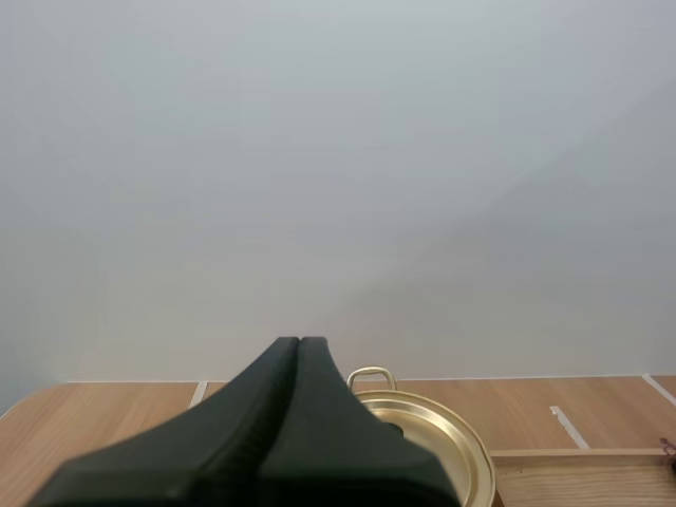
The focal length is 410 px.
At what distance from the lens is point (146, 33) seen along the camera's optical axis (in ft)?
1.297

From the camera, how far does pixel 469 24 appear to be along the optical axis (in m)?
0.408

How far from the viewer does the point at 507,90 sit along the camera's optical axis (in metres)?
0.433

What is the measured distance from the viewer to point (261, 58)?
0.408m

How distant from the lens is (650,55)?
0.427m

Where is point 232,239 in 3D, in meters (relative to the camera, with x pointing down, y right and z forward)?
(-0.016, -0.131, 0.477)

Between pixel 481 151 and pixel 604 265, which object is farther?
pixel 604 265

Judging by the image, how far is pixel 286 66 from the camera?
412mm

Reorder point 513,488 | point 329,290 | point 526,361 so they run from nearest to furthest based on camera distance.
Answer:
point 513,488, point 329,290, point 526,361

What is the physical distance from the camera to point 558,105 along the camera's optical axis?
44.2 cm

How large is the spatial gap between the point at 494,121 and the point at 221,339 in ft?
1.368

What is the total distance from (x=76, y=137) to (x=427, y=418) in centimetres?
45.8

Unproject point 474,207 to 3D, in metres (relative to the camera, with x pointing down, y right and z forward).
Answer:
(-0.053, 0.150, 0.478)

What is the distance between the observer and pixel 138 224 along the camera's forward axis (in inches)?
18.32

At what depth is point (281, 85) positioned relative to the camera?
16.47 inches

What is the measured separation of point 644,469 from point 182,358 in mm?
536

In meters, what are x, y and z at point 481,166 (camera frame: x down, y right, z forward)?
(-0.097, 0.153, 0.462)

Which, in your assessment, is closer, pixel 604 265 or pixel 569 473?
pixel 569 473

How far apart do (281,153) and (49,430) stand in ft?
1.331

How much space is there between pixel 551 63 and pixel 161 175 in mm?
433

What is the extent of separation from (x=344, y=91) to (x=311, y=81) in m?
0.036

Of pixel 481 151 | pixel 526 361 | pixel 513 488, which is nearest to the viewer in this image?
pixel 513 488

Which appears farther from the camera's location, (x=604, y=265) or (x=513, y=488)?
(x=604, y=265)
